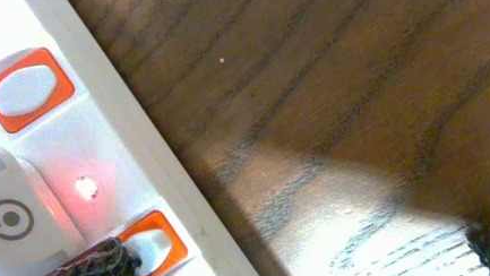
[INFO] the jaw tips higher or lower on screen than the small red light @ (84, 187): lower
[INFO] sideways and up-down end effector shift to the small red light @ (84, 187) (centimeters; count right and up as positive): -5.6, +1.5
